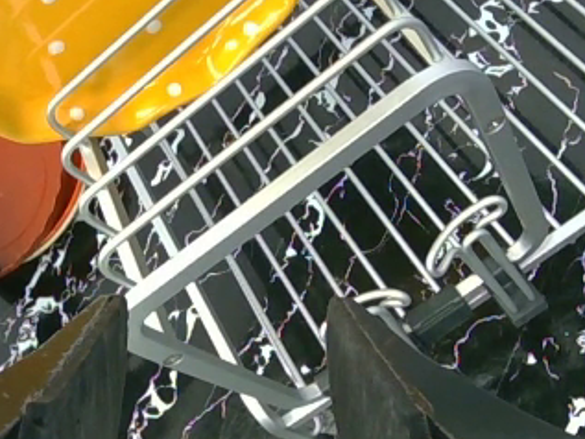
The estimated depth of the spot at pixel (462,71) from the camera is 23 cm.
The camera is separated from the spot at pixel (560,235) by 37 cm.
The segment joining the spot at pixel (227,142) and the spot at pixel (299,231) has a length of 11 cm.
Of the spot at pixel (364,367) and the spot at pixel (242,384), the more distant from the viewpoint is the spot at pixel (242,384).
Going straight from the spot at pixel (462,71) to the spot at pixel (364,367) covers 14 cm.
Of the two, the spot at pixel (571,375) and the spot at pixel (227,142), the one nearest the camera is the spot at pixel (571,375).
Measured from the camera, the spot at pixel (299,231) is 50 cm away.
